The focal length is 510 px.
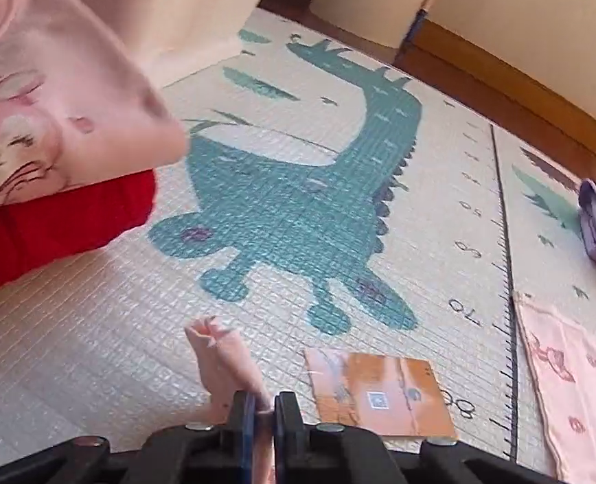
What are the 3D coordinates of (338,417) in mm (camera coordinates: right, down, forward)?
(21, 89, 248)

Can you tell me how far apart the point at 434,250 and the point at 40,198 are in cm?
32.9

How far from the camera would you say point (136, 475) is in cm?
7.6

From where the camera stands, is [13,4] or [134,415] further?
[13,4]

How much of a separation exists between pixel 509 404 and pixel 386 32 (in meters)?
1.224

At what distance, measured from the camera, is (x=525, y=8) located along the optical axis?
4.591 ft

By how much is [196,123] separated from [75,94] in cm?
24.8

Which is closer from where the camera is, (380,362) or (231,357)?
(231,357)

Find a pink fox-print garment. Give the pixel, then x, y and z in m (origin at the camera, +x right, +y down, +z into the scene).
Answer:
(224,358), at (-0.025, 0.039, 0.168)

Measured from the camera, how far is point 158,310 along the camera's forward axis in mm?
262

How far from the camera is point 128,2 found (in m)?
0.410

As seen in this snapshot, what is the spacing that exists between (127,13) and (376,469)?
45.1cm

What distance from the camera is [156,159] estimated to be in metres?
0.238

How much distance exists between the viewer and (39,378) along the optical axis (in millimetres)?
200

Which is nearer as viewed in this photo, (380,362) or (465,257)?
(380,362)

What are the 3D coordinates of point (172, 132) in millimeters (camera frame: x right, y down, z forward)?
(-60, -54, 240)

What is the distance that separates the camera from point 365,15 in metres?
1.278

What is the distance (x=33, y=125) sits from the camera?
179mm
